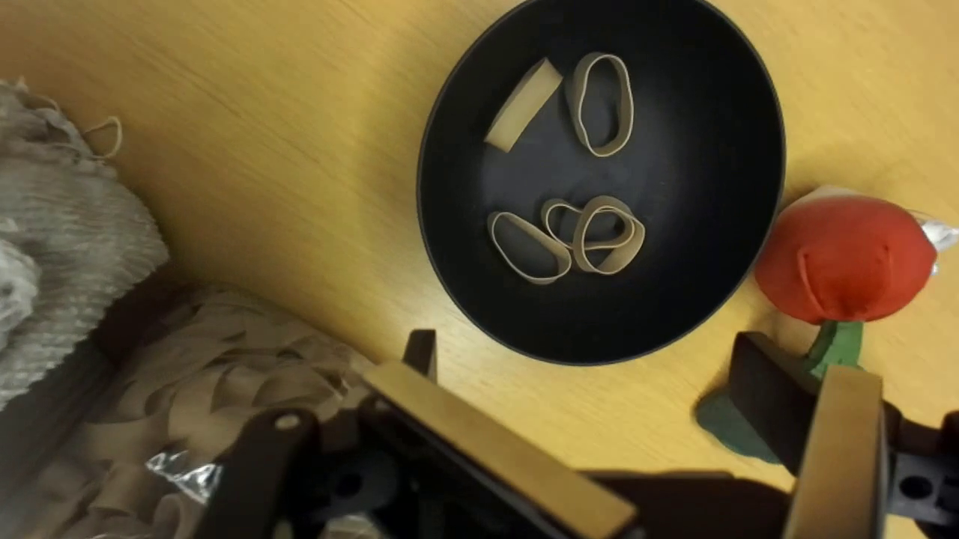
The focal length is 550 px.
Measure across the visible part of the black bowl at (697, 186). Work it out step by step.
True size ~ 17.7 cm
Edge pixels: (416, 183), (783, 183)
Size in the image = 783 - 416 = 367 px
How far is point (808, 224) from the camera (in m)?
0.299
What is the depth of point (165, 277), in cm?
29.2
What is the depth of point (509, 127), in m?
0.283
